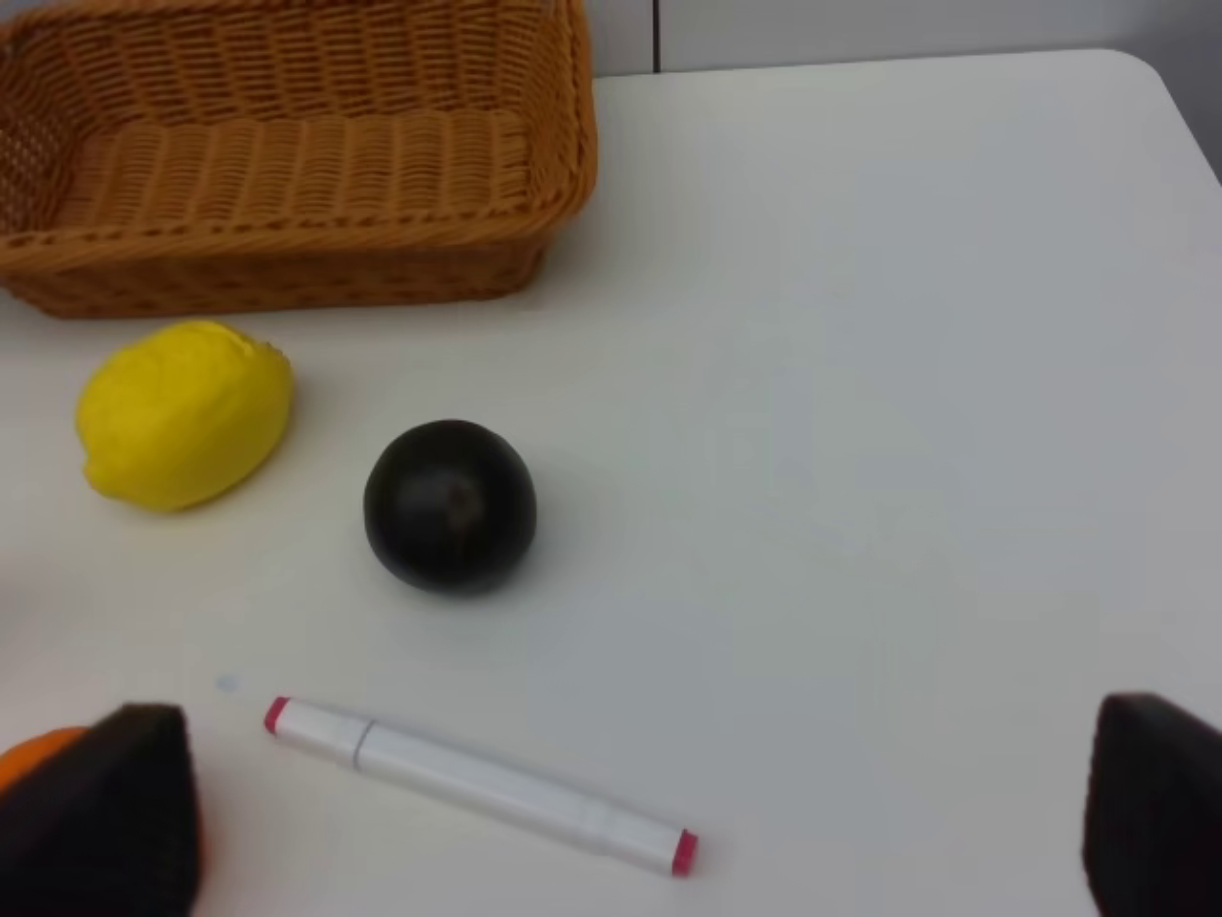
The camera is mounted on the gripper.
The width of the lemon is 8.6 cm.
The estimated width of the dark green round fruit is 6.2 cm.
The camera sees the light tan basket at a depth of 59.8 cm.
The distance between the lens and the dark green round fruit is 40.3 cm.
